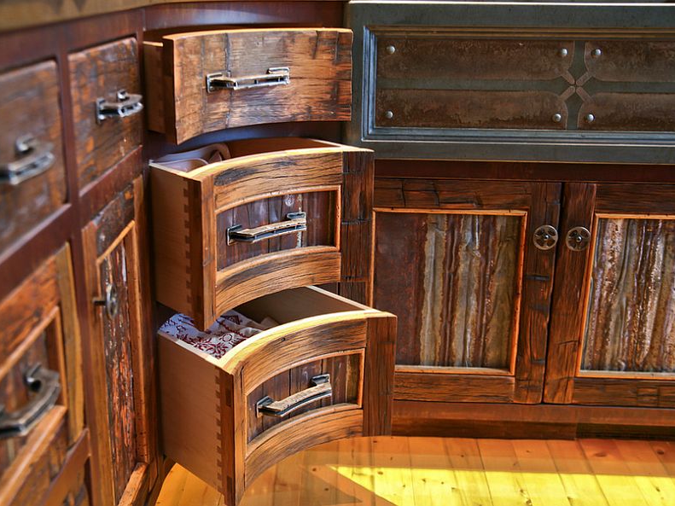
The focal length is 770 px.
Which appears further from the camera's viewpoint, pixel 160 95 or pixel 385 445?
pixel 385 445

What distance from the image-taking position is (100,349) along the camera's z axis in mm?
957

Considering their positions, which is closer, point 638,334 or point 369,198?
point 369,198

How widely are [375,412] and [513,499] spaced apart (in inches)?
15.9

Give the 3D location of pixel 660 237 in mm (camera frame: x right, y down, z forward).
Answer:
(648, -31, 1568)

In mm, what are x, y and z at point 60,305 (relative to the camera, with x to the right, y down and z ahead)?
(-294, 55, 816)

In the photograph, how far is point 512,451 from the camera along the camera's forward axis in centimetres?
176

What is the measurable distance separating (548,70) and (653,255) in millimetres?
436

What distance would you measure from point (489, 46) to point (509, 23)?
5cm

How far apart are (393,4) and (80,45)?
735 millimetres

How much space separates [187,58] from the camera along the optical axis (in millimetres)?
1108

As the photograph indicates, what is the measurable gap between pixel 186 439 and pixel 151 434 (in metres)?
0.06

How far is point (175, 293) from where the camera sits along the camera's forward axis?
1200 mm

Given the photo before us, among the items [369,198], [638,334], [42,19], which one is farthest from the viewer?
[638,334]

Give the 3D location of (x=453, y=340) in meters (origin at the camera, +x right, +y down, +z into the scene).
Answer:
(0.25, 0.19, 1.65)

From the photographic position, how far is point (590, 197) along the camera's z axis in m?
1.54

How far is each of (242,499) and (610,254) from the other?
2.93 ft

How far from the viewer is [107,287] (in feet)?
3.22

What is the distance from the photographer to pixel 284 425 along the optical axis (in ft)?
4.24

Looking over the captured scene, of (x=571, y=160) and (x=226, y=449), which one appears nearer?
(x=226, y=449)

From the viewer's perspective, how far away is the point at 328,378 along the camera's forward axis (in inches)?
52.4

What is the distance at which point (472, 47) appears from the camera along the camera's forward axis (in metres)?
1.47

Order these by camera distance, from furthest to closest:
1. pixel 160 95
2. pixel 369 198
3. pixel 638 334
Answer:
1. pixel 638 334
2. pixel 369 198
3. pixel 160 95
